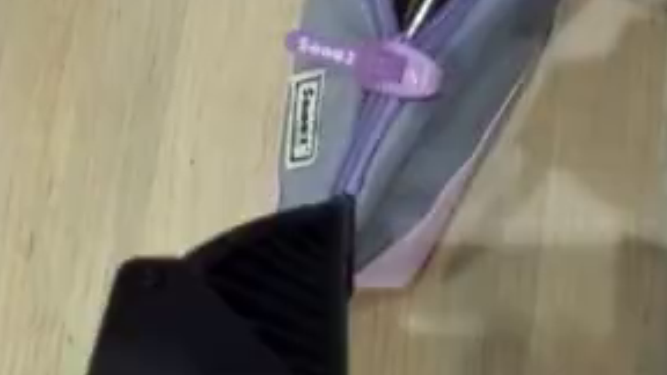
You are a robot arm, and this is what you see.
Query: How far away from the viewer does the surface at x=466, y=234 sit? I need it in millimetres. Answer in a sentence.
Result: It's about 377 millimetres away.
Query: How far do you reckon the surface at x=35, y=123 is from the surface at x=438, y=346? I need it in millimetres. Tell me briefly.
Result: approx 223 millimetres
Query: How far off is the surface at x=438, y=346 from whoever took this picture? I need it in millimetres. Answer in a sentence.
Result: It's about 371 millimetres away.
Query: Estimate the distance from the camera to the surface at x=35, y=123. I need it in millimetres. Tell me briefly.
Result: About 420 millimetres from the camera.
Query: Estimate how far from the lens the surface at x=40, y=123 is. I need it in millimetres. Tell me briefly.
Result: Approximately 419 millimetres.
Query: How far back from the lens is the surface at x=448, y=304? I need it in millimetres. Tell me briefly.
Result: Approximately 373 millimetres.
